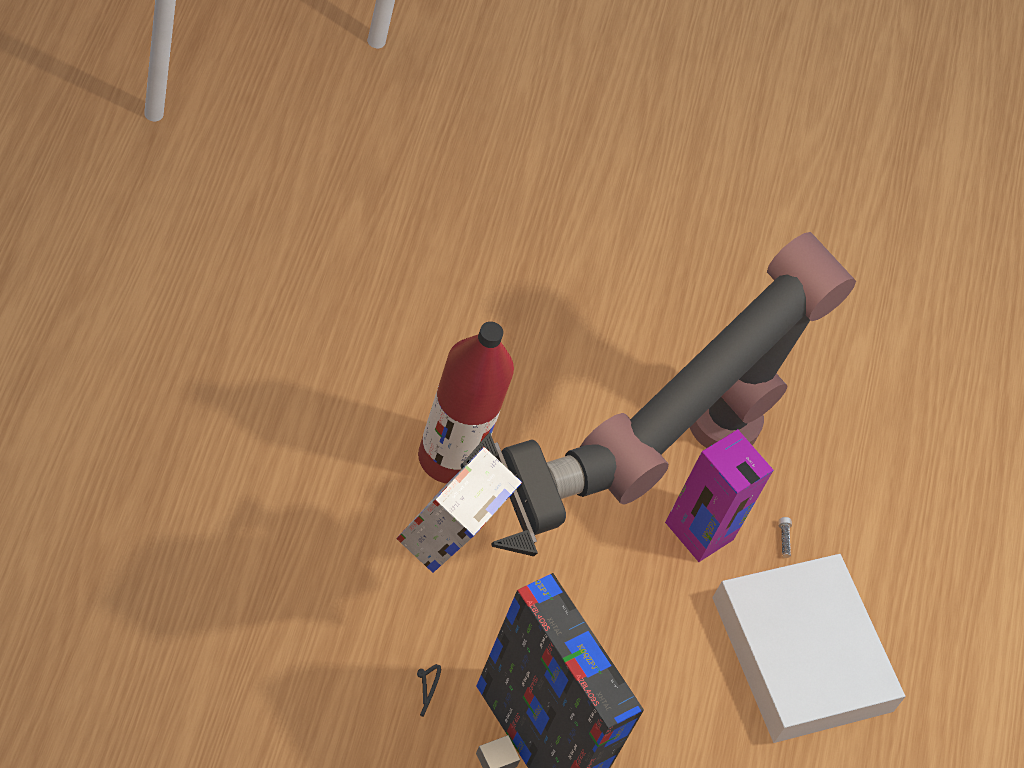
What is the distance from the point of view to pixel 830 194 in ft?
11.54

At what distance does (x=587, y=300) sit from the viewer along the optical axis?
3315 mm

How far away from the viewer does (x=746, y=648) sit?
9.871 feet

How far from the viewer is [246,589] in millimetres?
2954

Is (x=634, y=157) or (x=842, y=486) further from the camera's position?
(x=634, y=157)

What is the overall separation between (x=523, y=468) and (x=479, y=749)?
1.205 ft

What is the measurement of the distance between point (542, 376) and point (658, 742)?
570 mm

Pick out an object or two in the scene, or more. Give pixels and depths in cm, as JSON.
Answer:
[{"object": "block", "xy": [498, 754], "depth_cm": 287.1}]

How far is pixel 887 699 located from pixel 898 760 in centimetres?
8.5

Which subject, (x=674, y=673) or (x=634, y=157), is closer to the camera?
(x=674, y=673)

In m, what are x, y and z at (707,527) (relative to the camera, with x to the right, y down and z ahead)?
(0.263, 0.193, 3.050)

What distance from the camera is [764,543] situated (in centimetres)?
314.8

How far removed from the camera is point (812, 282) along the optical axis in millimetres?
2929

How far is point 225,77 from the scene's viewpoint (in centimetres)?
340.7

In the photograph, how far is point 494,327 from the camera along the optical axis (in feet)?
9.42

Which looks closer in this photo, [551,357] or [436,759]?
[436,759]

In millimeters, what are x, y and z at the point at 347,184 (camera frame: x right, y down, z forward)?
(-242, -294, 3344)

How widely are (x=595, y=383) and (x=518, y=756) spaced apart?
23.87 inches
